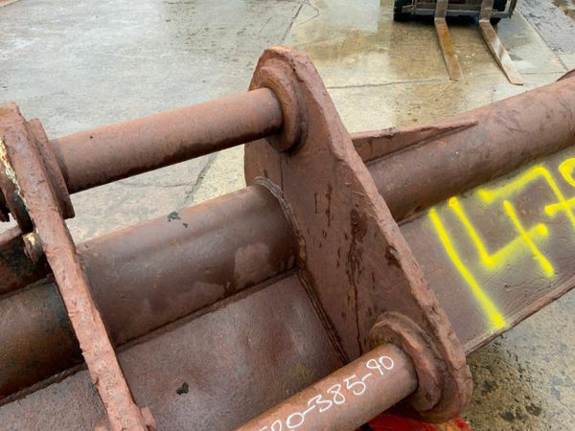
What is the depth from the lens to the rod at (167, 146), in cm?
86.0
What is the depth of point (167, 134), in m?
0.815
